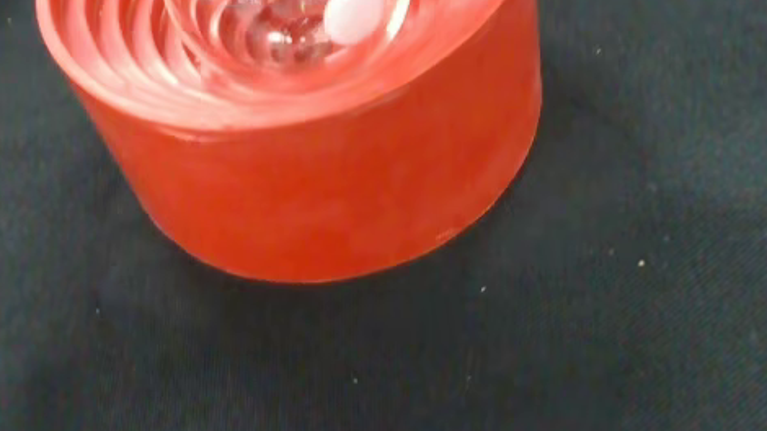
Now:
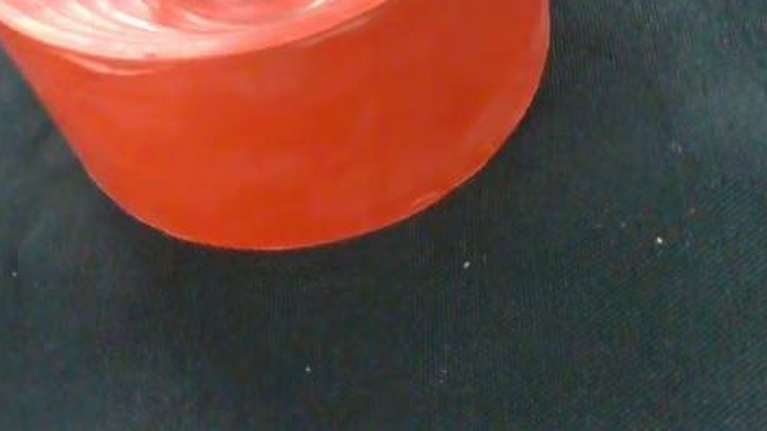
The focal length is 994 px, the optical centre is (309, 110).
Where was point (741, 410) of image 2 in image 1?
[713, 399]
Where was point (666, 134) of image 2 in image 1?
[643, 175]
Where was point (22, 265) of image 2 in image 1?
[103, 303]
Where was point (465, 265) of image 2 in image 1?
[481, 289]
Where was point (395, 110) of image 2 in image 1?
[421, 162]
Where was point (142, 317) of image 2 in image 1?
[211, 343]
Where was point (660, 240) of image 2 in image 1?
[642, 263]
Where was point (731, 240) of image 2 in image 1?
[700, 261]
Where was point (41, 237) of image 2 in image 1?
[118, 279]
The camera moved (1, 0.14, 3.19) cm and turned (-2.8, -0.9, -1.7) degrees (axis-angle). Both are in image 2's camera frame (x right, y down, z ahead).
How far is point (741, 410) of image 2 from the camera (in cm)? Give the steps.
Match in image 1: (713, 399)
Lens distortion: small
With the camera's turn undone = (713, 399) rotated by (2.8, 0.9, 1.7) degrees = (718, 361)
Disparity in y = 361 − 410 = -49 px
Pixels from centre = 361 − 110 = 251 px
Depth = (focal length × move down − pixels from centre × move ahead) / disparity = (994 × 0.14 − 251 × 3.19) / (-49) = (139.16 − 800.69) / (-49) = -661.53 / (-49) = 13.5 cm
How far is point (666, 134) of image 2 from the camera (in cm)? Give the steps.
Match in image 1: (643, 175)
Lens distortion: small
With the camera's turn undone = (643, 175) rotated by (2.8, 0.9, 1.7) degrees = (658, 137)
Disparity in x = 658 − 666 = -8 px, too small to triangulate
Depth ≈ 16.2 cm
